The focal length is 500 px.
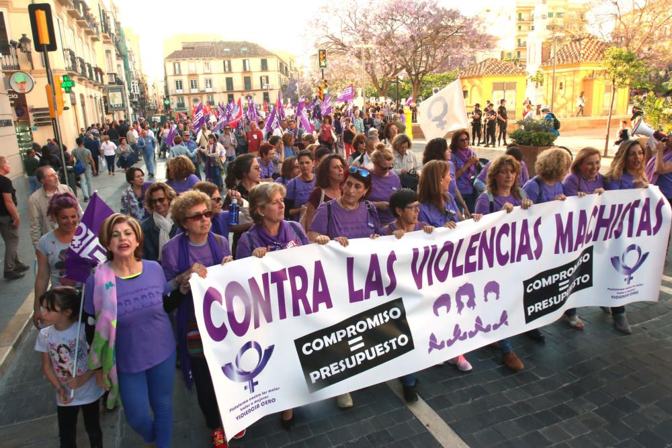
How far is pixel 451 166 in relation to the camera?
6.26m

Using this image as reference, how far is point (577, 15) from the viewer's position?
1329 inches

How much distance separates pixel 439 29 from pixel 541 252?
3087cm

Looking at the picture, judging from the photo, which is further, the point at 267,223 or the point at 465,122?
the point at 465,122

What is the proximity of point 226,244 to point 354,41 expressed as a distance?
33297mm

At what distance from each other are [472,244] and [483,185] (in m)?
2.31

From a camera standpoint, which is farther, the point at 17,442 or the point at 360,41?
the point at 360,41

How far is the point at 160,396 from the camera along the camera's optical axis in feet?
10.2

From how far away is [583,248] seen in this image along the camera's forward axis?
4.52 metres

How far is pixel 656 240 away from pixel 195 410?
4.43 m

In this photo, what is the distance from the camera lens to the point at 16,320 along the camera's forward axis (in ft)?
18.7

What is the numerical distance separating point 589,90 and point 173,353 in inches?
1484

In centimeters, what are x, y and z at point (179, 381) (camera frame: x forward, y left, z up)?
(450, 141, -141)

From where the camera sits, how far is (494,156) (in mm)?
17969

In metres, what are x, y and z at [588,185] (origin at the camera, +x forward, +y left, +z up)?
(5.01, -2.53, 0.38)

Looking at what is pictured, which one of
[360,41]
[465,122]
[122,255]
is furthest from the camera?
[360,41]

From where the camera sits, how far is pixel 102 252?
144 inches

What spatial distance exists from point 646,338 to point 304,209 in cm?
356

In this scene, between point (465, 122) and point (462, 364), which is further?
point (465, 122)

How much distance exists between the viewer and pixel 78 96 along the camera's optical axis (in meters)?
29.0

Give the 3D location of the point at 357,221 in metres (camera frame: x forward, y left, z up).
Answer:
(4.23, -0.18, 0.02)

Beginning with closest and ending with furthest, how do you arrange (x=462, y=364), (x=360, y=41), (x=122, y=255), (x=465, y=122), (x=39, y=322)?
1. (x=122, y=255)
2. (x=39, y=322)
3. (x=462, y=364)
4. (x=465, y=122)
5. (x=360, y=41)

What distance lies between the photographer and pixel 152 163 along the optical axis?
62.4 ft
